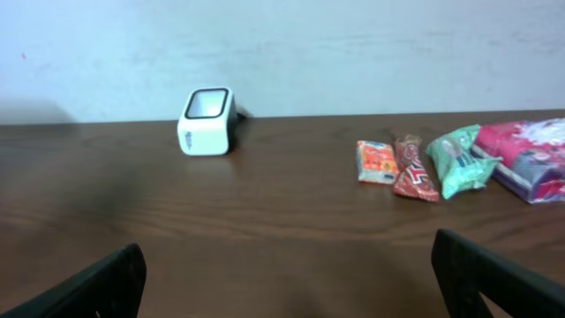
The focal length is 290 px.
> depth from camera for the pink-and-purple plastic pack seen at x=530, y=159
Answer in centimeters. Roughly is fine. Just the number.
33
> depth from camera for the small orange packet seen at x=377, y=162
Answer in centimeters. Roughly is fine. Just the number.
39
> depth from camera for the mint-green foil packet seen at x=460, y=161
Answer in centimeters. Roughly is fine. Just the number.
36
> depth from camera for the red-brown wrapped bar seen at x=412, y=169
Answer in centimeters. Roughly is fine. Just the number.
37
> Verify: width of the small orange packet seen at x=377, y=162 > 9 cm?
No
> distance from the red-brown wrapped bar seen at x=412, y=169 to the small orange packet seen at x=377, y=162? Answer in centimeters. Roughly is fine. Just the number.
5
